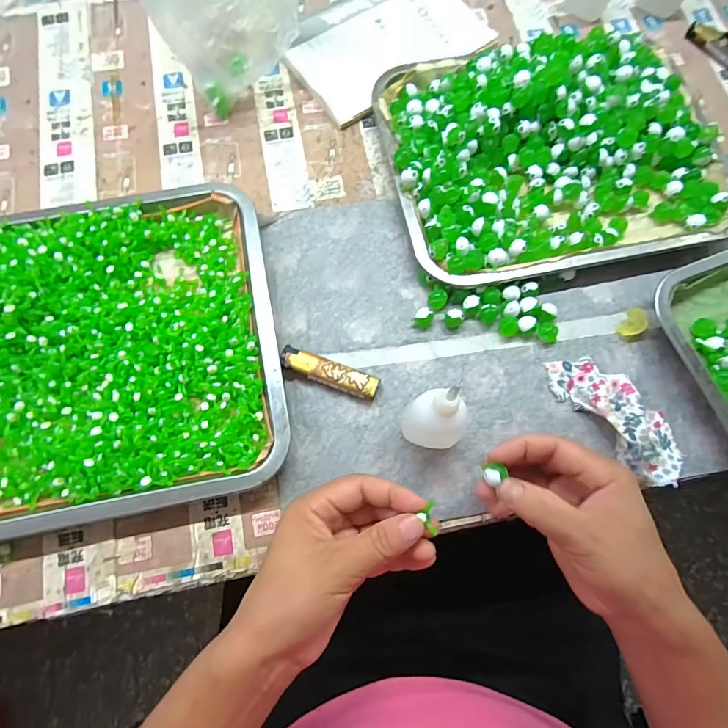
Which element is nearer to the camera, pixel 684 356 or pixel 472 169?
pixel 684 356

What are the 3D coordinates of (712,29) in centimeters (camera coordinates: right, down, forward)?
(35.6, -34.0, 45.0)

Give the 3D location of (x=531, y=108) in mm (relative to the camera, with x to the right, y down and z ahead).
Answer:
(149, -225, 388)

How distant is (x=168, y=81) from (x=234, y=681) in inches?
20.24

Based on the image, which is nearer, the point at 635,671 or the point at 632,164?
the point at 635,671

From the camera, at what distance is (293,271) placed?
369 mm

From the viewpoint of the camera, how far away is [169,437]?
1.003 ft

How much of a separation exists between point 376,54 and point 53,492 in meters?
0.482

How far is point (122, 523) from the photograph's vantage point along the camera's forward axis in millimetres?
301

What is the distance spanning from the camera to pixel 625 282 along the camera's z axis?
374 mm

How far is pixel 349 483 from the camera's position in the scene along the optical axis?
10.36 inches

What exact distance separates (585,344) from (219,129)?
39.1 cm

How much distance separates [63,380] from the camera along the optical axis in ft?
1.059

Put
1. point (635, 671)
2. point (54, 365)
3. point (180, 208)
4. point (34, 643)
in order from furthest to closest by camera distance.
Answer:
point (34, 643) > point (180, 208) > point (54, 365) > point (635, 671)

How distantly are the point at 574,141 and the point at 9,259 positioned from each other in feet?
1.560

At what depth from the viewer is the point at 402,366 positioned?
345mm

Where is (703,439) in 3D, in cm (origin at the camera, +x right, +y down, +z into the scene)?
(26.7, 6.0, 32.8)

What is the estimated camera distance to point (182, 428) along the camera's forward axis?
31.0 cm

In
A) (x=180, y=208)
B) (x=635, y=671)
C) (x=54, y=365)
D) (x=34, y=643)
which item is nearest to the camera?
(x=635, y=671)

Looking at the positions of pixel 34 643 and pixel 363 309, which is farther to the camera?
pixel 34 643

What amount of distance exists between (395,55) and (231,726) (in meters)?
0.560

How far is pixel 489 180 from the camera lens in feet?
1.302

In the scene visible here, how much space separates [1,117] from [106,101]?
9.9 cm
